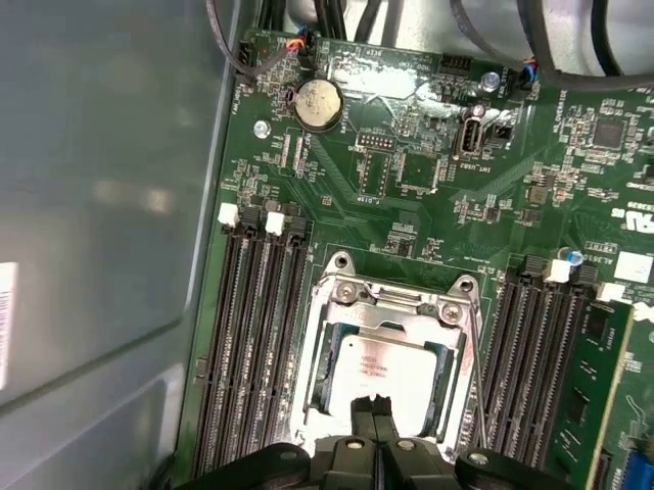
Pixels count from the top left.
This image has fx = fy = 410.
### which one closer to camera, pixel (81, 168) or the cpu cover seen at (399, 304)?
pixel (81, 168)

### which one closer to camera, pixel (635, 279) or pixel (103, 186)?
pixel (103, 186)

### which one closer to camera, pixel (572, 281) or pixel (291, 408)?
pixel (572, 281)

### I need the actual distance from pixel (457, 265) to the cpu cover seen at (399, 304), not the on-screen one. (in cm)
around 3.1 cm

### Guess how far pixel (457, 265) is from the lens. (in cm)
around 17.8 cm

